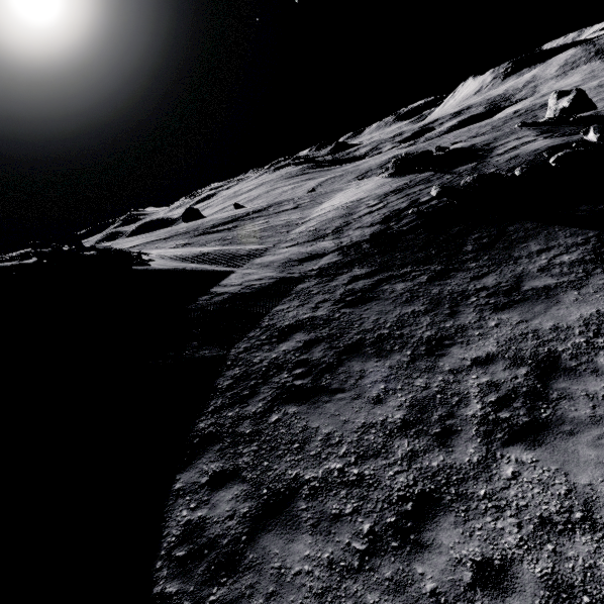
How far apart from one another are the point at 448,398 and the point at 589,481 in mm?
2276

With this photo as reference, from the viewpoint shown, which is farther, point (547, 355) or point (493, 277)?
point (493, 277)

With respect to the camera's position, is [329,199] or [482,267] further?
[329,199]

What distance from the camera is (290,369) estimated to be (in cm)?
817

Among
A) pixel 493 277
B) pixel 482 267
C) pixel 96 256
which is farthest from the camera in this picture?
pixel 96 256

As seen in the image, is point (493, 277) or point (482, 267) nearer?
point (493, 277)

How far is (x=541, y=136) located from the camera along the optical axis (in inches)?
747

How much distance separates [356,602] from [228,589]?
5.47 feet

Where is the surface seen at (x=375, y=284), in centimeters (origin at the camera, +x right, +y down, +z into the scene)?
(261, -64, 1143)

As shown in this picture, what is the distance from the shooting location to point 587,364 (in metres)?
6.29

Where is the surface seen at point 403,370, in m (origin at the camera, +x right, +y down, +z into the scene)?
(2.32, 1.55, 7.38)

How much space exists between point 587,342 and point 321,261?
32.7 feet

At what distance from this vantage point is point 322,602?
4035 millimetres

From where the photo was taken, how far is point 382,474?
17.4 ft

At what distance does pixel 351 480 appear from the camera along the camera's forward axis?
5.32 metres

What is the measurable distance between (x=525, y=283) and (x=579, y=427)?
518 cm

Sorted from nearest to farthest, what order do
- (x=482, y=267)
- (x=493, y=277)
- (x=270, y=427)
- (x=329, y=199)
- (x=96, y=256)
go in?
(x=270, y=427)
(x=493, y=277)
(x=482, y=267)
(x=96, y=256)
(x=329, y=199)

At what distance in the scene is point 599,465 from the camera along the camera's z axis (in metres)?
4.68

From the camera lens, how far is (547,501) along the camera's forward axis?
4450mm

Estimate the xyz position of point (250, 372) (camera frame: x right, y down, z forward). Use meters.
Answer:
(-1.30, 1.79, 8.35)

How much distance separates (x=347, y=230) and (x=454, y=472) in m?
14.0

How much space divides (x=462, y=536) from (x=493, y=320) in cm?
544

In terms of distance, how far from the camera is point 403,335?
8.47 meters
